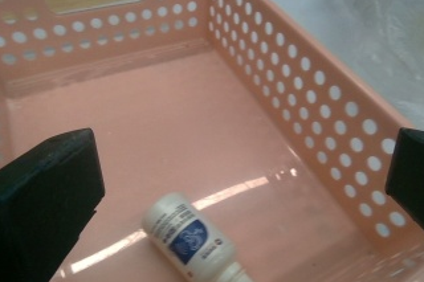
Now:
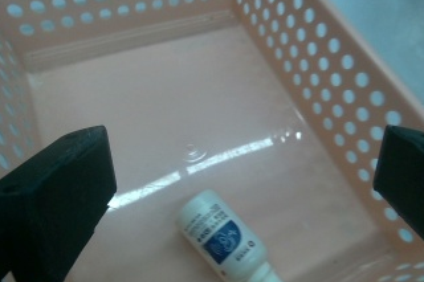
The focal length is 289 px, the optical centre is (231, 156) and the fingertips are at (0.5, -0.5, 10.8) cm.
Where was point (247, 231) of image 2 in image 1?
[215, 231]
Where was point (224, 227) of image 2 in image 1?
[190, 225]
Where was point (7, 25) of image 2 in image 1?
out of view
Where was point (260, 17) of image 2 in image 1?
[237, 47]
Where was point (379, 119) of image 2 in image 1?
[357, 130]
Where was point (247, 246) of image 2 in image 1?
[213, 244]
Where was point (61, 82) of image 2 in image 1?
[41, 106]
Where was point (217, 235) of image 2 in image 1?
[183, 233]
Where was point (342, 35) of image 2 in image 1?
[311, 52]
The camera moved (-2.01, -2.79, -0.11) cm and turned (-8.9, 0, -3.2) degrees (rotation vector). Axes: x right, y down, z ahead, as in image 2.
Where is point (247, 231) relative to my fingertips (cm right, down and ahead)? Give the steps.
In image 1: (215, 231)
Lens distortion: small
Without the rotation = (215, 231) rotated by (8.9, 0, 3.2) degrees = (213, 184)
Parallax in y = 184 - 231 = -47 px
Pixels from centre = 184 - 156 = 28 px
Depth = (focal length * move down - pixels from centre * move ahead) / parallax = (289 * (-2.79) - 28 * (-0.11)) / (-47) = (-806.31 - (-3.08)) / (-47) = -803.23 / (-47) = 17.1 cm
Right of the camera = (x - centre x) * depth / focal length = (247 - 231) * 17.1 / 289 = 0.9 cm
Down from the camera = (y - centre y) * depth / focal length = (231 - 156) * 17.1 / 289 = 4.4 cm
From the fingertips = (right, down, depth) - fingertips = (0.9, 4.4, 17.1) - (0.5, -0.5, 10.8) = (0.4, 4.9, 6.3) cm
Between the fingers? no
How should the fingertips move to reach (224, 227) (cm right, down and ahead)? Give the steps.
In image 1: (190, 225)
Lens distortion: small
Without the rotation = (190, 225) rotated by (8.9, 0, 3.2) degrees = (189, 177)
Parallax in y = 177 - 227 = -50 px
Pixels from centre = 177 - 156 = 21 px
Depth = (focal length * move down - pixels from centre * move ahead) / parallax = (289 * (-2.79) - 21 * (-0.11)) / (-50) = (-806.31 - (-2.31)) / (-50) = -804 / (-50) = 16.1 cm
Right of the camera = (x - centre x) * depth / focal length = (224 - 231) * 16.1 / 289 = -0.4 cm
Down from the camera = (y - centre y) * depth / focal length = (227 - 156) * 16.1 / 289 = 4.0 cm
From the fingertips = (right, down, depth) - fingertips = (-0.4, 4.0, 16.1) - (0.5, -0.5, 10.8) = (-0.9, 4.5, 5.3) cm
Between the fingers? no
